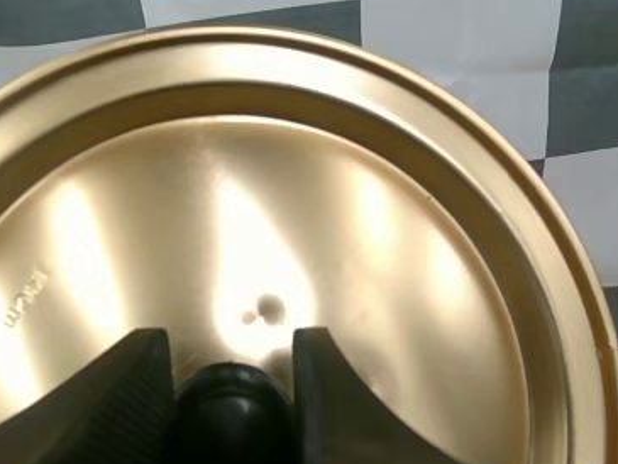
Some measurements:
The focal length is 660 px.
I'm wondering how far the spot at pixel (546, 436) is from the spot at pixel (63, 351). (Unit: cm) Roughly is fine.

Approx. 11 centimetres

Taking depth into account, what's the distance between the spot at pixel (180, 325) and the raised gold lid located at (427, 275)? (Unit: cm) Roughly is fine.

Approx. 6 centimetres

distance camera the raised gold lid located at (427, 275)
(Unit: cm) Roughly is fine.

Approx. 16 centimetres

